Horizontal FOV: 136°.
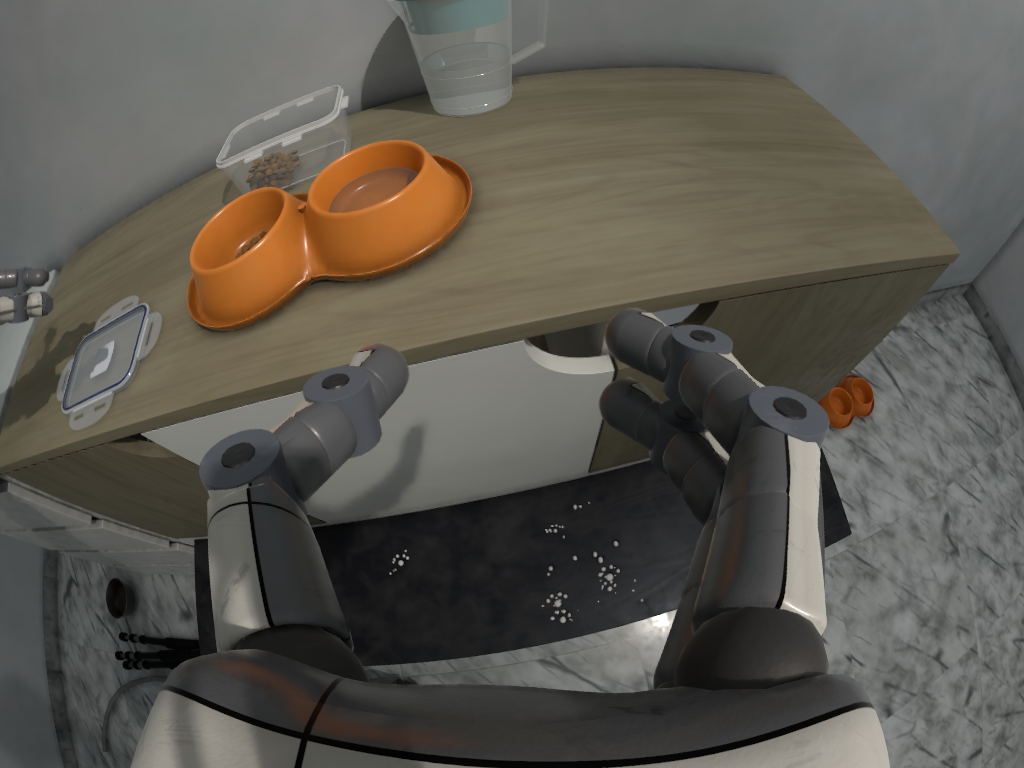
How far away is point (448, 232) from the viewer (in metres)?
0.297

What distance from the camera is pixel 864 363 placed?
1177mm

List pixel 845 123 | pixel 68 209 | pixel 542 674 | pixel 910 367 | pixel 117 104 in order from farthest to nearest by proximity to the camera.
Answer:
1. pixel 910 367
2. pixel 542 674
3. pixel 845 123
4. pixel 68 209
5. pixel 117 104

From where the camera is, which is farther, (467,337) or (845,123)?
(845,123)

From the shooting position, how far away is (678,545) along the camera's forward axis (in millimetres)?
586

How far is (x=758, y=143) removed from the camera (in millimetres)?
352

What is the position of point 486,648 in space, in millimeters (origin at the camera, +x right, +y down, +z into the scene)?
(-37, 382, 543)

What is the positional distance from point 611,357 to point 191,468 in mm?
437

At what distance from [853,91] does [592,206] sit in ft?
2.260

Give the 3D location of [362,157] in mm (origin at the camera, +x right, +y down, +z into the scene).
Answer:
(-128, -194, 320)

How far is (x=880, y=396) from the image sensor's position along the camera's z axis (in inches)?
43.88

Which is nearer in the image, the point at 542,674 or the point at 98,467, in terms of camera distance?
the point at 98,467

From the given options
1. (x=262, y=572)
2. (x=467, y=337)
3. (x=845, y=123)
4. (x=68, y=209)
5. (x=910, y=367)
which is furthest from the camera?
(x=910, y=367)

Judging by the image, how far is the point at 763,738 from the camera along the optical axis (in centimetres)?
2.2

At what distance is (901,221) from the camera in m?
0.294

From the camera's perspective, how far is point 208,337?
0.293 m

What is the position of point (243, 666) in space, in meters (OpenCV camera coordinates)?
(-0.028, 0.030, 0.033)

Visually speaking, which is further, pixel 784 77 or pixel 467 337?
pixel 784 77

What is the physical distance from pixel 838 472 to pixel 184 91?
5.514ft

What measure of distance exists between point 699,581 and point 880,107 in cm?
98.3

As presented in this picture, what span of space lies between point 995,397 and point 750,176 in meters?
2.030

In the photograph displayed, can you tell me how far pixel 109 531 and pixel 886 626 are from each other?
6.207 feet

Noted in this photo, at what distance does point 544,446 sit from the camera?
0.482m
